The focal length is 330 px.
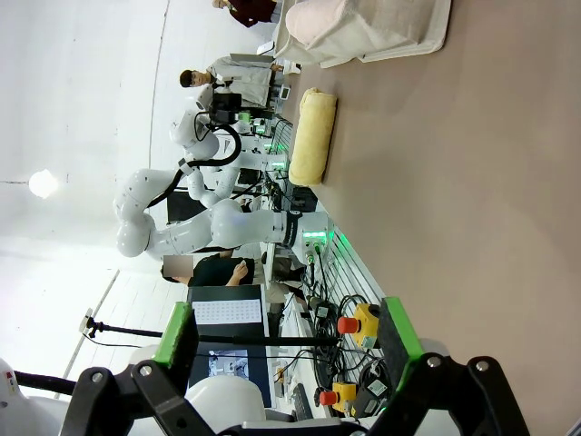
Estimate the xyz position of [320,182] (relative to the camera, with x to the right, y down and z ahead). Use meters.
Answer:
(0.069, -0.099, 0.770)

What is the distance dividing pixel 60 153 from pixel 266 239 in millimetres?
4428

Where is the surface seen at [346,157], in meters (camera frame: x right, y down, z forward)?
(0.107, -0.129, 0.627)

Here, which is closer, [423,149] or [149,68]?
[423,149]

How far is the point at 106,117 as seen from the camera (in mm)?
4012

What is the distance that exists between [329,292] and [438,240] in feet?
2.420

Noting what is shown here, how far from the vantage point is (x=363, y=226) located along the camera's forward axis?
51.7cm

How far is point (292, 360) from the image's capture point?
1.264m

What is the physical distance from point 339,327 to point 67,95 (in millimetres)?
4925

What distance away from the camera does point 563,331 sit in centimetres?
15.9

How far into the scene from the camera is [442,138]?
326 millimetres

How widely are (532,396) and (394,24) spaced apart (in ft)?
1.255

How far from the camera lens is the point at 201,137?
3.083ft

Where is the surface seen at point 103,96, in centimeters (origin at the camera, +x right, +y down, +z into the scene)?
(-265.4, -180.3, 391.3)

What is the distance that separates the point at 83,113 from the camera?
3.870 m

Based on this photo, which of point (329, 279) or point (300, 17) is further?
point (329, 279)

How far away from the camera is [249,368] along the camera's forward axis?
125.4cm

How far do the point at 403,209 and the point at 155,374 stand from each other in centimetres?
36.8

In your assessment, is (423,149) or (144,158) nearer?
(423,149)

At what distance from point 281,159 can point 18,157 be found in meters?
4.275

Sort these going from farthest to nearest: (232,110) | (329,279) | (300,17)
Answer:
(329,279) > (232,110) > (300,17)

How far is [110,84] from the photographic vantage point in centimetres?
390.0

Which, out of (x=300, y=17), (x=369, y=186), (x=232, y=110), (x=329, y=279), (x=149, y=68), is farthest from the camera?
(x=149, y=68)
